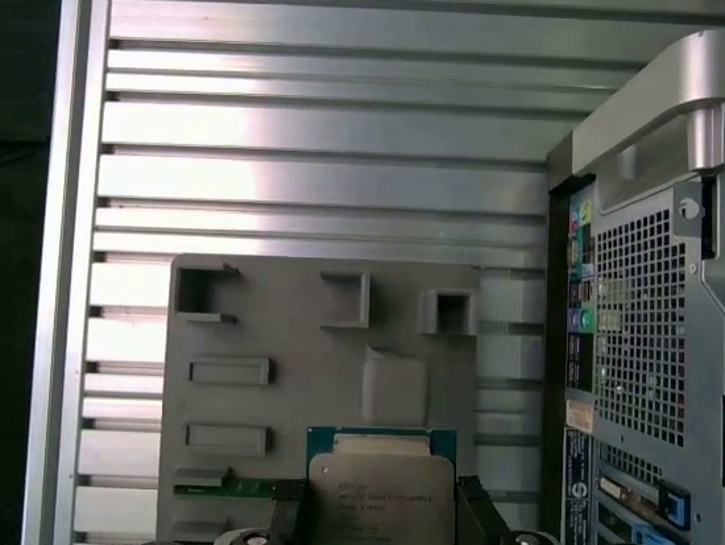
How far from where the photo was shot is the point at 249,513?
35.1 cm

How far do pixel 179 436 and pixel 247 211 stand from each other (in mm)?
164

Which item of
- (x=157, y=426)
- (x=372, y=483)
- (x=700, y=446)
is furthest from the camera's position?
(x=157, y=426)

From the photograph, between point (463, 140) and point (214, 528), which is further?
point (463, 140)

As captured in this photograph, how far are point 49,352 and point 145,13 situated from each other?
0.261 meters

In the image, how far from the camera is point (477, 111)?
0.395 meters

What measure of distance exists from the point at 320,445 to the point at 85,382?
284mm

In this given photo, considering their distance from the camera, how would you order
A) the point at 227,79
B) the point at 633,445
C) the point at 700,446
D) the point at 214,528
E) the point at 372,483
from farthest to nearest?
the point at 227,79 → the point at 214,528 → the point at 633,445 → the point at 700,446 → the point at 372,483

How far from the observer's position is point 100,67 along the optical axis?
1.275 ft

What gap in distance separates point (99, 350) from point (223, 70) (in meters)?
0.225

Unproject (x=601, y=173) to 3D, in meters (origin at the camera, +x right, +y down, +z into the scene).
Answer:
(0.147, -0.061, 0.327)

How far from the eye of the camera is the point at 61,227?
0.375 meters

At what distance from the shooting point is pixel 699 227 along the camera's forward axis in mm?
229

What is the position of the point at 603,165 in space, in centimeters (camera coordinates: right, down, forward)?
(14.2, -6.3, 31.4)

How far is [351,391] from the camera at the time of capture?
0.364m

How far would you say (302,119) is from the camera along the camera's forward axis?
39.0 centimetres

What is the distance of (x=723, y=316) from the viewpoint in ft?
0.692

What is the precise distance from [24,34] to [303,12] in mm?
1252

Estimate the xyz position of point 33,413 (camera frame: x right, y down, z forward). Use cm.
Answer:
(-23.6, 10.1, 36.1)

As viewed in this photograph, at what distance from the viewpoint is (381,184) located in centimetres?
38.7

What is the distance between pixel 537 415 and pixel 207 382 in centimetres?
23.5

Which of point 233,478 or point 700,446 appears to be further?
point 233,478

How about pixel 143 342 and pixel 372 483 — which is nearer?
pixel 372 483
